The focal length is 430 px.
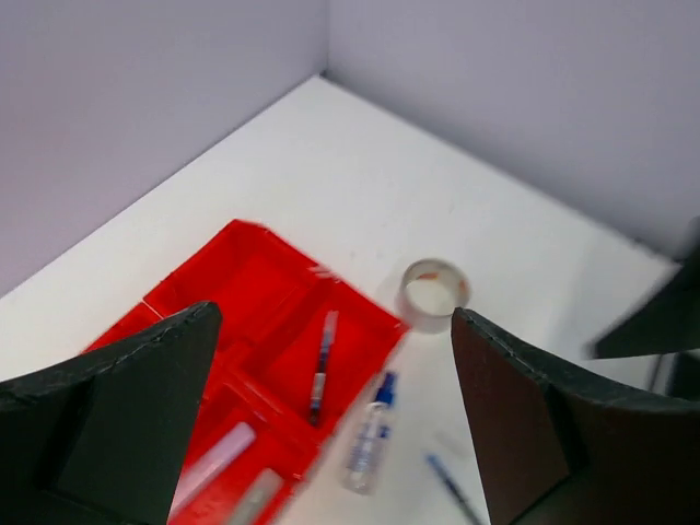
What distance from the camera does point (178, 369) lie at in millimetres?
118

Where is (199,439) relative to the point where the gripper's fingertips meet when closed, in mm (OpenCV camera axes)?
(-147, 159, 284)

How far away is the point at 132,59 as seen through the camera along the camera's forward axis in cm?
48.5

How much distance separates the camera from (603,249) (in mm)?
646

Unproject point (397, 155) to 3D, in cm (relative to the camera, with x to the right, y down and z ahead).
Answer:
(7.9, -18.4, 71.7)

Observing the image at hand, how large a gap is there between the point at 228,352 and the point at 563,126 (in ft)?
1.894

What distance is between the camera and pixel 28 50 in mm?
394

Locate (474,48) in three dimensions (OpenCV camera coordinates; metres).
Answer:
(0.187, -0.329, 0.644)

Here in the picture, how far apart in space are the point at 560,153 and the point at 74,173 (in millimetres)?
684

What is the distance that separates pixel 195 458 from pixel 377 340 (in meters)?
0.236

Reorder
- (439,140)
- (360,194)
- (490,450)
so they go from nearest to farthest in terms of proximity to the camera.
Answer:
(490,450)
(360,194)
(439,140)

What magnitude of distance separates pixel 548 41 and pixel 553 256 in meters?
0.298

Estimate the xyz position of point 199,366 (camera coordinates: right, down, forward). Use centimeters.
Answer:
(-4.7, 3.2, 13.4)

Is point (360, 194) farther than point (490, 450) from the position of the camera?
Yes

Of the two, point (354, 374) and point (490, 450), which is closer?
point (490, 450)

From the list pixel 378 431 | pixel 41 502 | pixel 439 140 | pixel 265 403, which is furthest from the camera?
pixel 439 140

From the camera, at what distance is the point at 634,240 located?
698 millimetres

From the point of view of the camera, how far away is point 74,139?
478mm

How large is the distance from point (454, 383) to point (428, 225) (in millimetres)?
237

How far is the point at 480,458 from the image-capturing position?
0.377 feet

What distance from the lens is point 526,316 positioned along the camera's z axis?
1.868 ft

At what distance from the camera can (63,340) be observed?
0.494 metres

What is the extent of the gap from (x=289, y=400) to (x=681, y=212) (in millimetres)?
620

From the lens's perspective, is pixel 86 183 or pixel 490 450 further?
pixel 86 183

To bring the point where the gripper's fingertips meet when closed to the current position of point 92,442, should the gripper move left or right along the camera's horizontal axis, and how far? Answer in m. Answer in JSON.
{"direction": "left", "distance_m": 0.042}

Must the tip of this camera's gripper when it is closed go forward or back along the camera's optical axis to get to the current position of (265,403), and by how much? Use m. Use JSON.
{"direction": "forward", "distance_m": 0.255}

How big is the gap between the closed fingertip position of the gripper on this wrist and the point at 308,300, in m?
0.347
